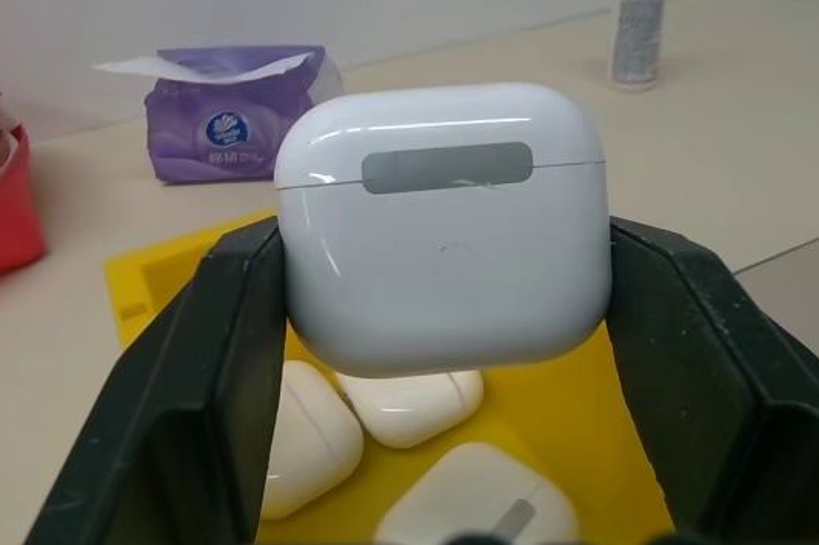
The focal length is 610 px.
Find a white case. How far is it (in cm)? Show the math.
Pixel: (444, 222)
Edges: (285, 242), (607, 216)
Size in pixels = sqrt((607 - 285)^2 + (242 - 216)^2) = 323 px
Real size ≈ 4.8 cm
Depth = focal length * real size / size in pixels = 610 * 4.8 / 323 = 9.1 cm
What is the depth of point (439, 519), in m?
0.161
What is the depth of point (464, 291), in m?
0.087
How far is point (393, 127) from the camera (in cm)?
9.0
